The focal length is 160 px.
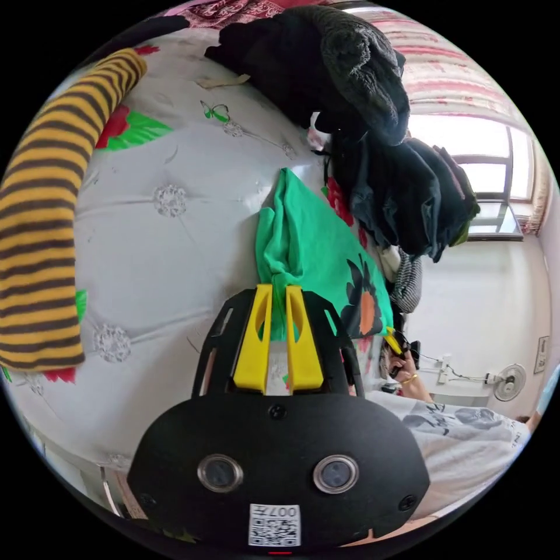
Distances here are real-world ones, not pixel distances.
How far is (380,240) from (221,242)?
0.674m

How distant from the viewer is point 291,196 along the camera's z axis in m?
0.251

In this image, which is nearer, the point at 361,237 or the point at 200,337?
the point at 200,337

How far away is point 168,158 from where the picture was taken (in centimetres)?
13.1

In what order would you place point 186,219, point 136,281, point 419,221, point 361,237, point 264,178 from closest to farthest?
point 136,281, point 186,219, point 264,178, point 419,221, point 361,237

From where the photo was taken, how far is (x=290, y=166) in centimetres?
28.2

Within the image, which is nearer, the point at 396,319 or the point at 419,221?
the point at 419,221

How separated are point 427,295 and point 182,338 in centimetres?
281.7

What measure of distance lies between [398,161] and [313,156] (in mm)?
261

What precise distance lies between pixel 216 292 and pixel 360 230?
553 mm

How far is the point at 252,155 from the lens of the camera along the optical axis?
21.7cm

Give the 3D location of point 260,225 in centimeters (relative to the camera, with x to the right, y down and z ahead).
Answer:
(-2.9, -8.3, 21.7)

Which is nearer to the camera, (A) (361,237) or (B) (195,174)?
(B) (195,174)

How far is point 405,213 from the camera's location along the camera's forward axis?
15.28 inches

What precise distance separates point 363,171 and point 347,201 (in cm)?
10.7

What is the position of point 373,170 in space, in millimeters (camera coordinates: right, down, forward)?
(271, -341, 373)

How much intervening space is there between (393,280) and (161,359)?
995 mm

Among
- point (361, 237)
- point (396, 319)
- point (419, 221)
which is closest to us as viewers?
point (419, 221)

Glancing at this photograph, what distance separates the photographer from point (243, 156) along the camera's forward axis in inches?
8.10

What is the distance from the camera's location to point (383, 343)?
2.720ft

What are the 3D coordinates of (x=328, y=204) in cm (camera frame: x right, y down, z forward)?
(12.1, -20.8, 38.3)

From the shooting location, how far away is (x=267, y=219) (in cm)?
21.6

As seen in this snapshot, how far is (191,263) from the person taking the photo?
164mm
